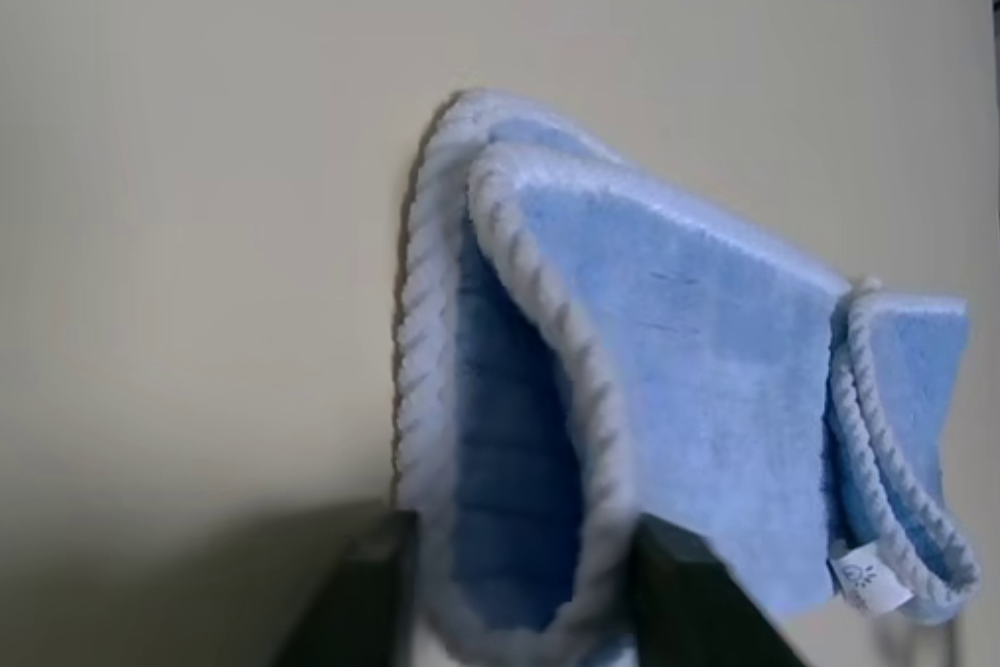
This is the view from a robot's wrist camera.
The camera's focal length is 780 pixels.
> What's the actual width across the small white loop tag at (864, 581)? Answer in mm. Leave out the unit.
16
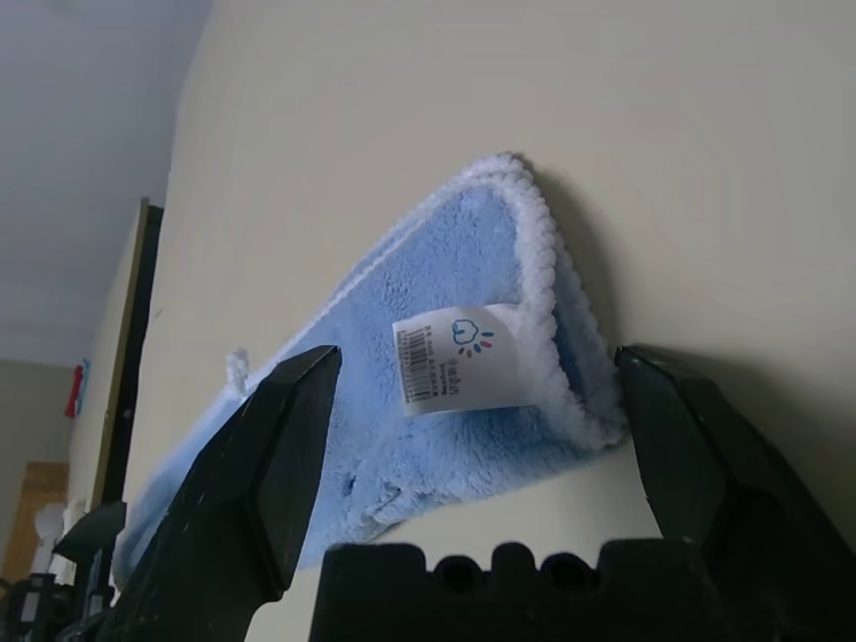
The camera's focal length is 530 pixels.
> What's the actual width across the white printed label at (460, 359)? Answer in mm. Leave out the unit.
25
